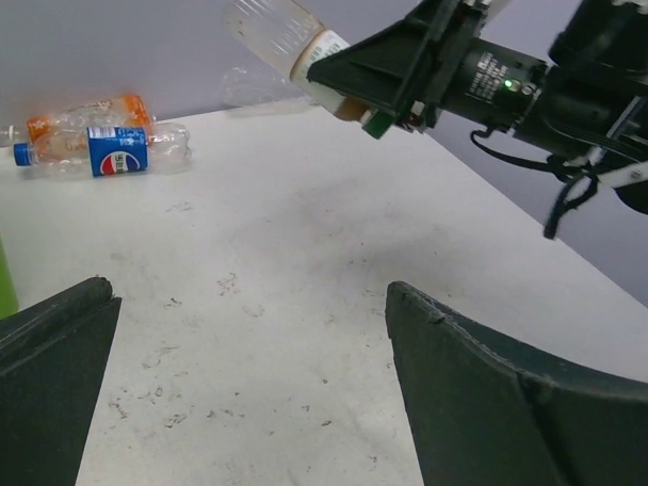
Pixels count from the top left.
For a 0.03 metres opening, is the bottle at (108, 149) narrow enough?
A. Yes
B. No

B

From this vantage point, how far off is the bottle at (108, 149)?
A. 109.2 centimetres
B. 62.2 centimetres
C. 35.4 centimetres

B

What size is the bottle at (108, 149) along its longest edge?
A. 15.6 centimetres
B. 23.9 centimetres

B

